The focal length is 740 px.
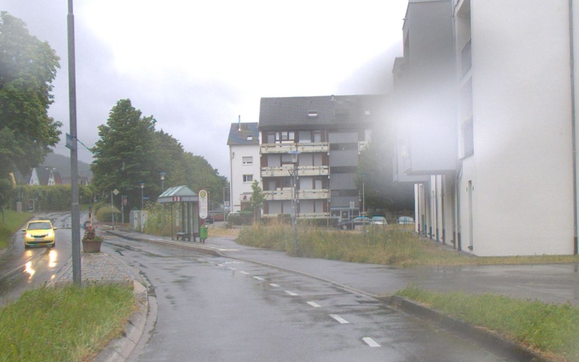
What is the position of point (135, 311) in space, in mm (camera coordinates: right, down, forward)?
(-2252, 1821, 10826)

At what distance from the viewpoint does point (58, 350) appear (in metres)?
6.80

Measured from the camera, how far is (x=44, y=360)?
6.60 meters

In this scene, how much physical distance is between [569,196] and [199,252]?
16815 millimetres

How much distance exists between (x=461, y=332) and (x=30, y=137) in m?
48.2

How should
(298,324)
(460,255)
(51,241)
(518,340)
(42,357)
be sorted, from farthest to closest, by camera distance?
(51,241), (460,255), (298,324), (518,340), (42,357)

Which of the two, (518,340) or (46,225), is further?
(46,225)

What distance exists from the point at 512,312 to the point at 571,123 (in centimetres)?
1669

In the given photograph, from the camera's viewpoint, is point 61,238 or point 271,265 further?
point 61,238

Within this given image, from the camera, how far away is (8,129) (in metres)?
51.7

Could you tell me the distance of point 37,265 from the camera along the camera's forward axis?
42266mm

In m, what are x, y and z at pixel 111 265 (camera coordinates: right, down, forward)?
(-6.16, 2.77, 25.67)

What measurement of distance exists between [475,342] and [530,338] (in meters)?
1.26

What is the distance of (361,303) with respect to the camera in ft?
43.9

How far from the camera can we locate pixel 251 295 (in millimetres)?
14780

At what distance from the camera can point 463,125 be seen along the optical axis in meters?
29.0

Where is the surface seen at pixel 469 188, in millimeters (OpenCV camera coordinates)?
(6704, 287, 27588)

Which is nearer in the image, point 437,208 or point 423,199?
point 437,208

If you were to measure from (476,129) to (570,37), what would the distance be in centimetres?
426

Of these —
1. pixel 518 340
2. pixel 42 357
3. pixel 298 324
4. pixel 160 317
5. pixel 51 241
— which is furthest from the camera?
pixel 51 241

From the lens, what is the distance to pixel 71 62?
12.4 metres

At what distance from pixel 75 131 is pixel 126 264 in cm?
1405

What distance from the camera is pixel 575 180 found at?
2497 centimetres
